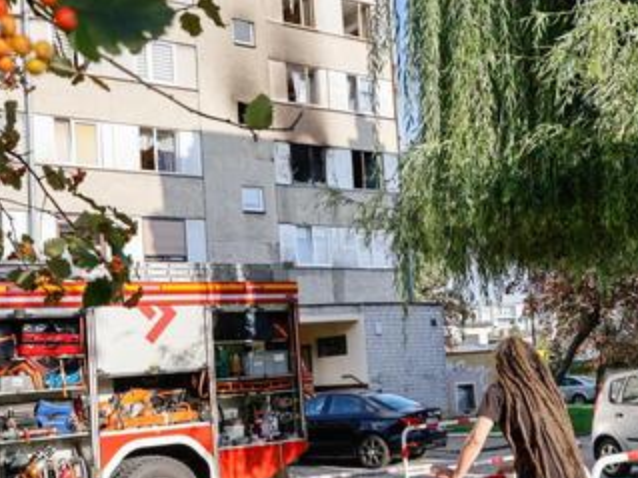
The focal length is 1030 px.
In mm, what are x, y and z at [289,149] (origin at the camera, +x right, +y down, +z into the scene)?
(-917, -2742, 31519)

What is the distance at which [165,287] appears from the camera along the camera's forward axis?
10927 mm

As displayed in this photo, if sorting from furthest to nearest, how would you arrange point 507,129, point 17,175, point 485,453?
point 485,453, point 507,129, point 17,175

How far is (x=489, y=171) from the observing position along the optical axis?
9029 mm

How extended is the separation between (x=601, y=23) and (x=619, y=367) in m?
29.7

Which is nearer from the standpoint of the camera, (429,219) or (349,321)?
(429,219)

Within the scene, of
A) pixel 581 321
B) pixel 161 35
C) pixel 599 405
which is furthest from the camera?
pixel 581 321

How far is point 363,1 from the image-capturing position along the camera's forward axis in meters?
34.6

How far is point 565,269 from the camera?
35.3ft

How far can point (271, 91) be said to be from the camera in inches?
1232

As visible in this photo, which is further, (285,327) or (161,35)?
(285,327)

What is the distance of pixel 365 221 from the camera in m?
11.1

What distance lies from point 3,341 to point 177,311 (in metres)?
1.88

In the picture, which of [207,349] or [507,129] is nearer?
[507,129]

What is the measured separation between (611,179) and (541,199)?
2.65 ft

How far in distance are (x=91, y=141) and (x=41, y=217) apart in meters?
3.34

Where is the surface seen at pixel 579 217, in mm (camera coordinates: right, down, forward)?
(2281, -191, 9043)

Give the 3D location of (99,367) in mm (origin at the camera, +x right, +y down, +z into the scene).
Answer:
(-2244, 1306, 10413)

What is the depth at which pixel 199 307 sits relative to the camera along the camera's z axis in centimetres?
1120

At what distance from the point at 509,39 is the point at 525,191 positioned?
1.39 m

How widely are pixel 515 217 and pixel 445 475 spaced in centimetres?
373

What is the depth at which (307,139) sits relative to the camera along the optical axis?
104 feet

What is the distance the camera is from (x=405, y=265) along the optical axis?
34.4 feet
